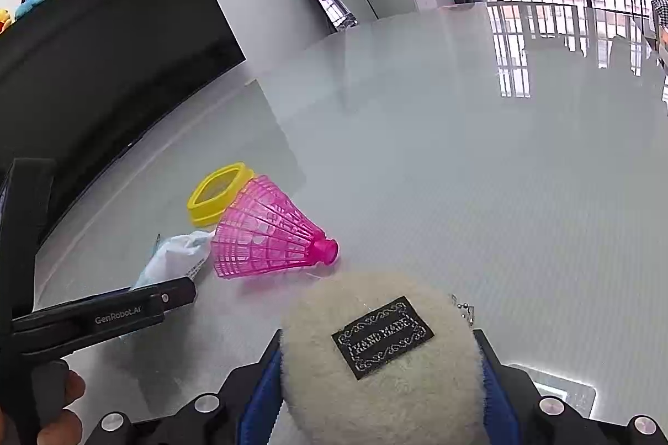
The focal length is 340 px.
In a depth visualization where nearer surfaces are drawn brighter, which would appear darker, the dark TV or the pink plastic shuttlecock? the dark TV
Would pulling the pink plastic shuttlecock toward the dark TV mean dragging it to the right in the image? no
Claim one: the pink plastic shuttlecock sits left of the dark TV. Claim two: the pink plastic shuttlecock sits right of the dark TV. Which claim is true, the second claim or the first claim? the second claim
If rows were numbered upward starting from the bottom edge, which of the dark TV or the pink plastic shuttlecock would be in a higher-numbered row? the dark TV
